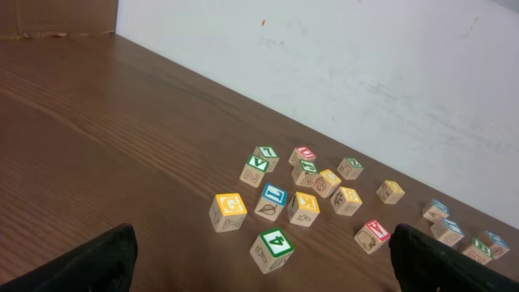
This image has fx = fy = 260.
| fingertip plane to the cube at [272, 247] | 12.3 cm |
| sideways and up-down fingertip shift to the cube at [272, 247] | 1.2 cm to the right, 13.7 cm down |
